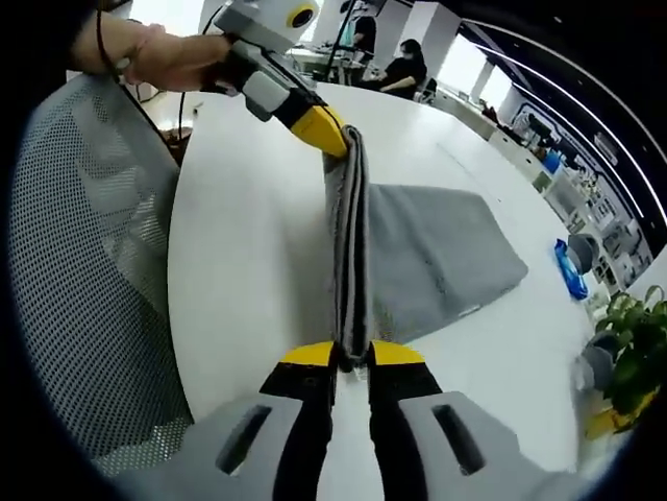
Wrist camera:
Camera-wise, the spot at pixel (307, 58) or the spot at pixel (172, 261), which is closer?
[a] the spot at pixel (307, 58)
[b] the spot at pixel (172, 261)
[b]
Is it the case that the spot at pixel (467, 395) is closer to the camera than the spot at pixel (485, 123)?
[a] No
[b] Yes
[b]
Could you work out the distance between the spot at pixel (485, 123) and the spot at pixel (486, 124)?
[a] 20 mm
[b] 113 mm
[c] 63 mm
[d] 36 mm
[a]
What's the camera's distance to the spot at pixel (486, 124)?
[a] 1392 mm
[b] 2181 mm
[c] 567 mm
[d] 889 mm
[b]
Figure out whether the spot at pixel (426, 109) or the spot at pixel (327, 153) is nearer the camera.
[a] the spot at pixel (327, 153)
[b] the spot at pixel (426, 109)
[a]
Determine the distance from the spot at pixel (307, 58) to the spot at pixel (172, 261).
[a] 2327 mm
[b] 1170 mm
[a]
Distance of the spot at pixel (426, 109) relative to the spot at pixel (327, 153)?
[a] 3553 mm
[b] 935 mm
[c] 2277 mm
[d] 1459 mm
[b]
